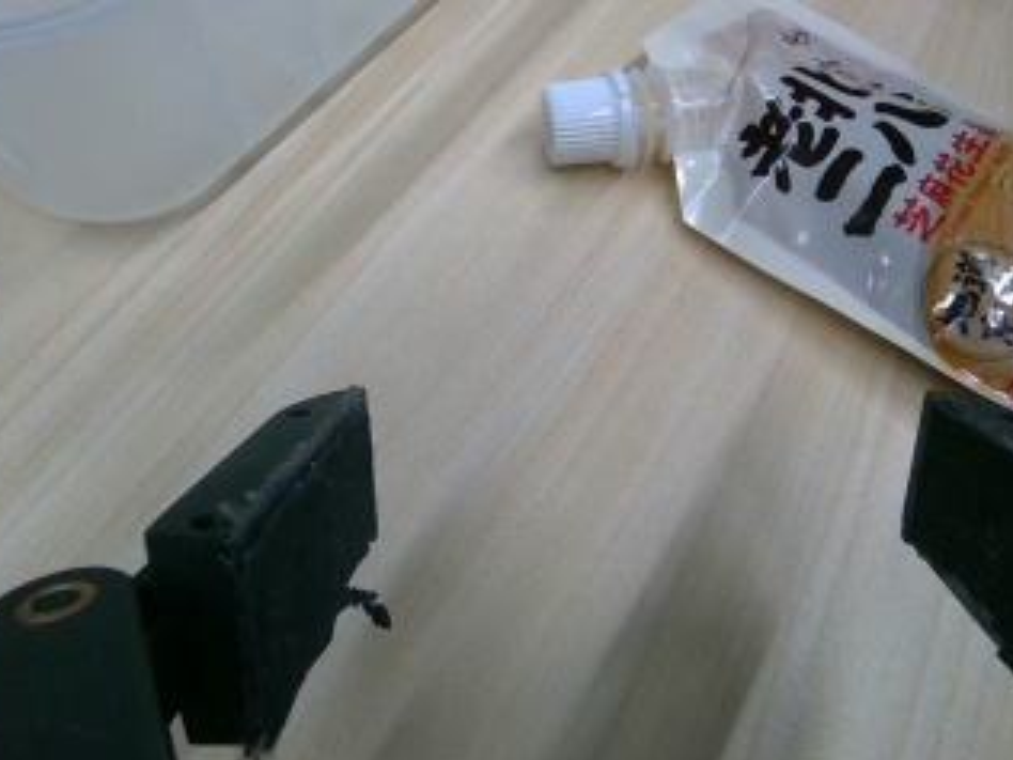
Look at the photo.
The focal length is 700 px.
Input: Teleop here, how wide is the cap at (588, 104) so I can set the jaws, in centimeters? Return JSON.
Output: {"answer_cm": 1.8}
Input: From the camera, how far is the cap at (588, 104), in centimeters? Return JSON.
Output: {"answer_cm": 14.8}
